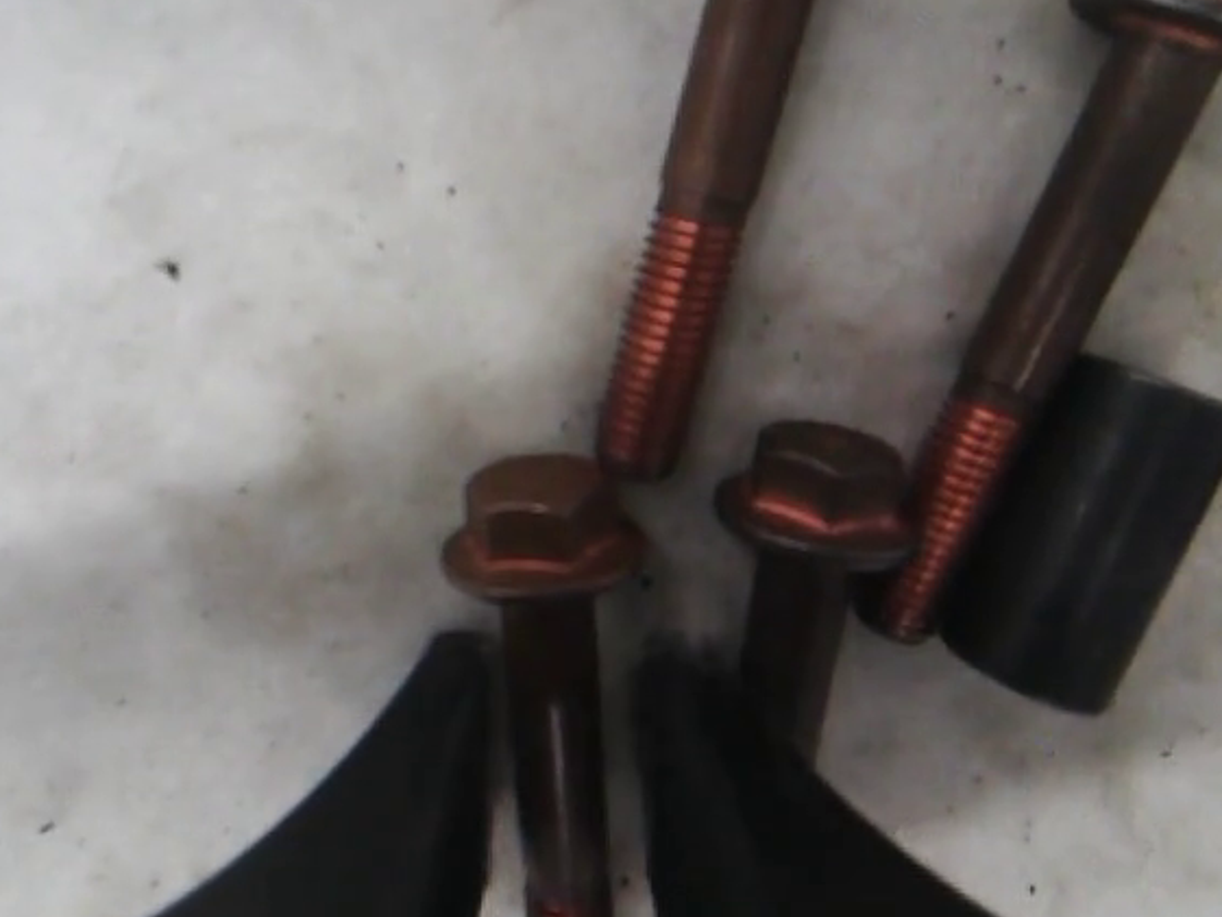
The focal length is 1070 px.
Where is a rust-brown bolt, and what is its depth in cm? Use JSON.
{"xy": [815, 504], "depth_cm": 10.2}
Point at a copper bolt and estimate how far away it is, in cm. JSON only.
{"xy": [1172, 1], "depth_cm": 9.4}
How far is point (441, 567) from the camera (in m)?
0.12
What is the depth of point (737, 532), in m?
0.11
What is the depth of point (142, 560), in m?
0.11
